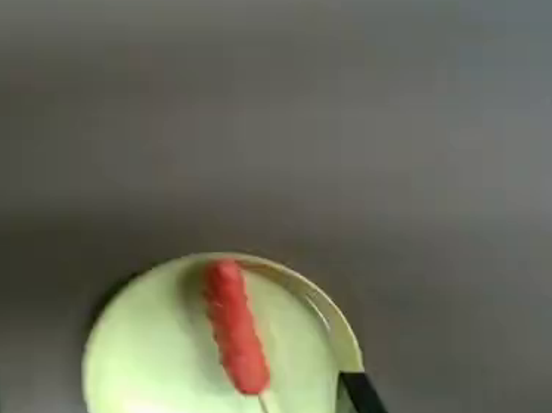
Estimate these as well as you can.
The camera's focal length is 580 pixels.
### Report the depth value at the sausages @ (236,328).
Close to 35.9 cm.

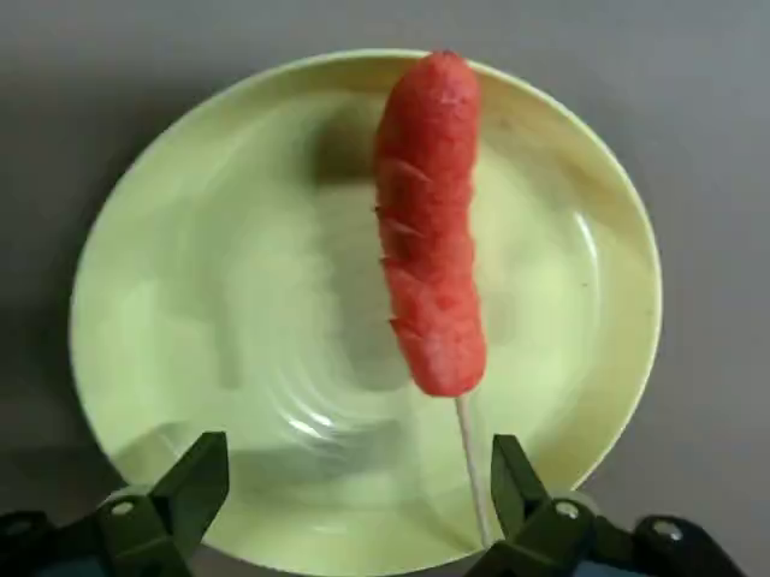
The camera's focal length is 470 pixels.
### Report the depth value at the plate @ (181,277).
Close to 14.5 cm.

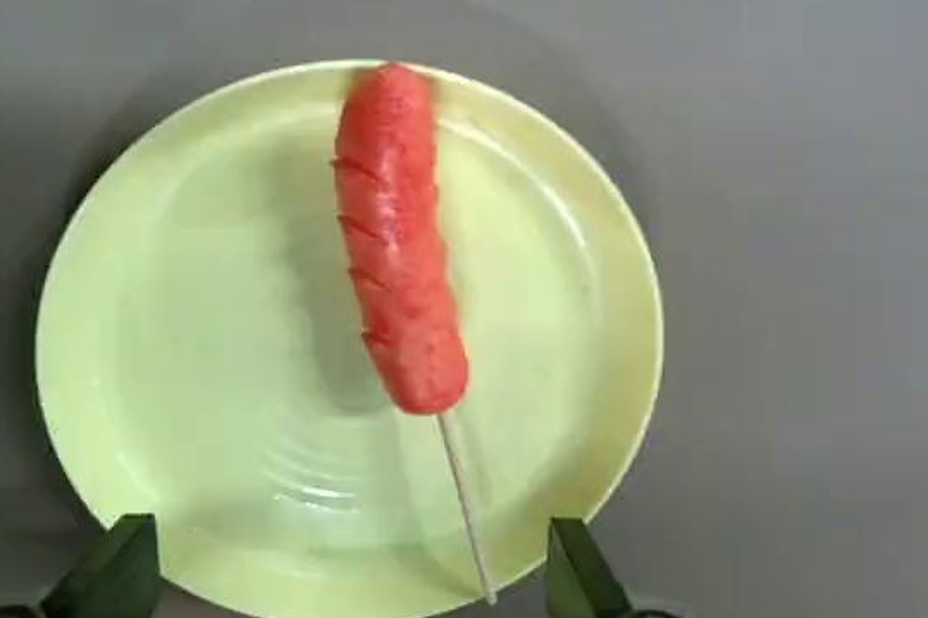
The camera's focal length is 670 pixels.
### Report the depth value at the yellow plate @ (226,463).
Close to 21.9 cm.

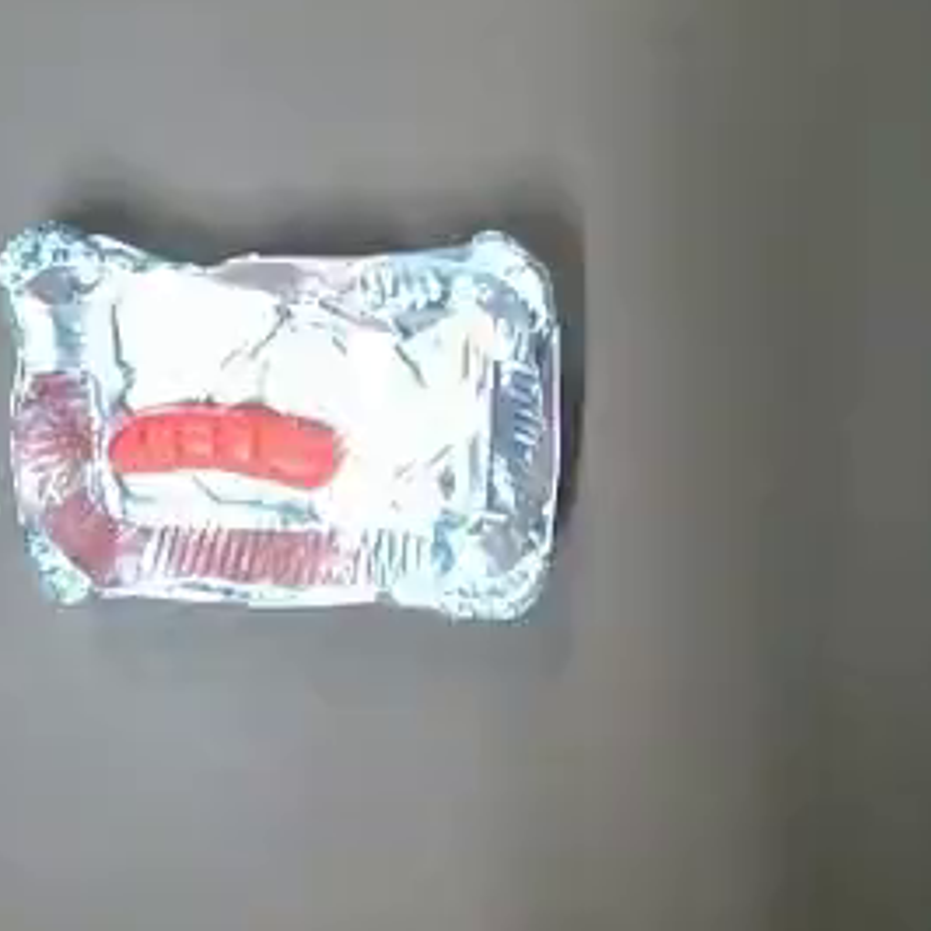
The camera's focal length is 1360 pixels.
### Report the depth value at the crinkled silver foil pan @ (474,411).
Close to 58.3 cm.

